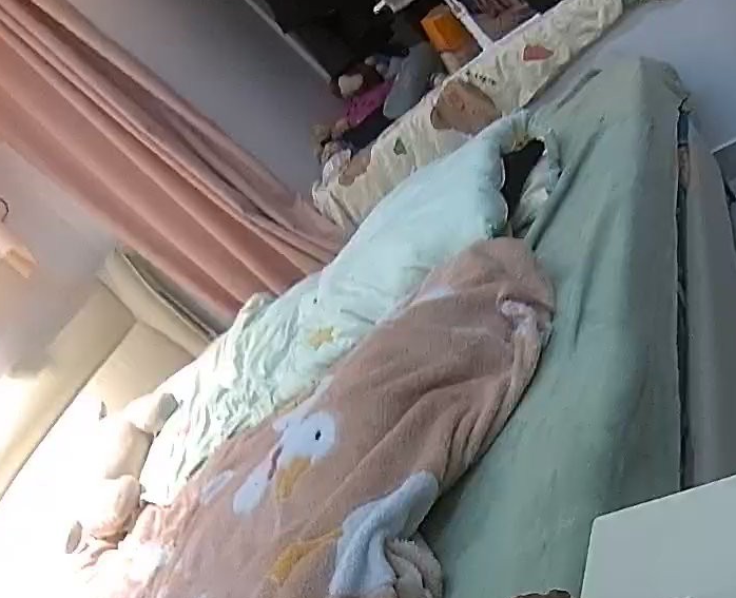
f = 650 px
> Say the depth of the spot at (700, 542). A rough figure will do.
28 cm
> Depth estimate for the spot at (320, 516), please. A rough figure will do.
49 cm
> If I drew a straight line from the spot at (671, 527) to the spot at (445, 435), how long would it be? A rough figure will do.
25 cm
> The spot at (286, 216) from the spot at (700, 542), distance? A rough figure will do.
199 cm
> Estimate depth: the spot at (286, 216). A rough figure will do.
218 cm
